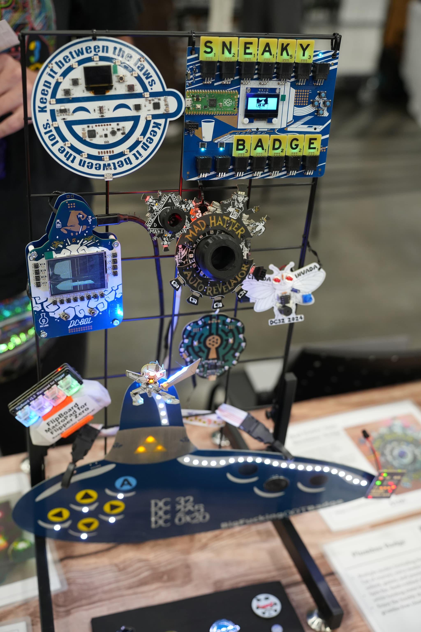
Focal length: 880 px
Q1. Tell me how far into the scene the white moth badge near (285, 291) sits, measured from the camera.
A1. 79.3 centimetres

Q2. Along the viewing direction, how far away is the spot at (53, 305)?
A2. 72.7 centimetres

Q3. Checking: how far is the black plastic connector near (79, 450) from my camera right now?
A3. 80.4 centimetres

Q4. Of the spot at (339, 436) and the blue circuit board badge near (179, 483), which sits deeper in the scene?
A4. The spot at (339, 436)

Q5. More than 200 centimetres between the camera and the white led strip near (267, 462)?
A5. Nope

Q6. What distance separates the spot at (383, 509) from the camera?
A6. 94.4 centimetres

